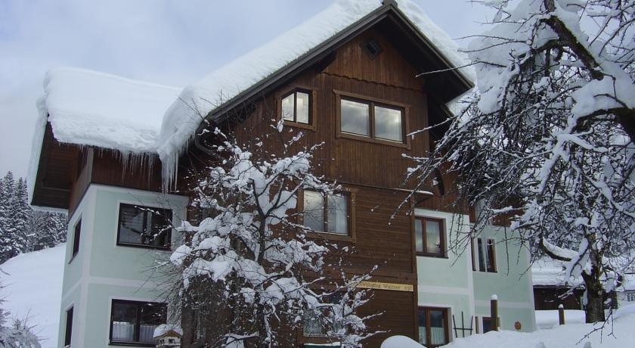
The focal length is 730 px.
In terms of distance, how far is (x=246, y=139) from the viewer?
15000mm

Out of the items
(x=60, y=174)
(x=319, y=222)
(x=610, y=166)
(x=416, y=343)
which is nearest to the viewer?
(x=610, y=166)

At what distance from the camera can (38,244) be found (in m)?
77.4

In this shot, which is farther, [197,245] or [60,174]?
[60,174]

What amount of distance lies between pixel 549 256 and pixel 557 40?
751 cm

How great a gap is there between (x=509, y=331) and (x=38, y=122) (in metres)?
13.2

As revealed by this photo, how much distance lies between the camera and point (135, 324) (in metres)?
16.2

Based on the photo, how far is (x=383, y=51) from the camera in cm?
1744

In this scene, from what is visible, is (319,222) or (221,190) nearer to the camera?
(221,190)

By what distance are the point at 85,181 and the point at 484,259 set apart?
11487mm

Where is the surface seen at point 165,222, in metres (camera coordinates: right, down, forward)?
(-3.56, 1.14, 17.11)

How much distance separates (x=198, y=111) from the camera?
14.0m

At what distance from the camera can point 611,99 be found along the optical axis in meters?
6.12

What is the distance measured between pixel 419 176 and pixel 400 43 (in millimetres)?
10325

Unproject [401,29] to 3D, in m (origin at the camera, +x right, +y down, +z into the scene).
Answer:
(1.96, -3.34, 17.00)

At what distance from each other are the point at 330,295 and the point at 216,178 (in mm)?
3913

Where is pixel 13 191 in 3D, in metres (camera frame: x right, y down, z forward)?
(-29.17, 1.63, 70.44)

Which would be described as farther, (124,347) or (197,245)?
(124,347)

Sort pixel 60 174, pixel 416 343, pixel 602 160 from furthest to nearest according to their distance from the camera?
1. pixel 60 174
2. pixel 416 343
3. pixel 602 160

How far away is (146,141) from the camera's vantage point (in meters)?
16.5

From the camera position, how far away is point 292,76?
15.7 meters

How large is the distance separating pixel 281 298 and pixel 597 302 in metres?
5.80

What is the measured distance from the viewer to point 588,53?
6.46 m
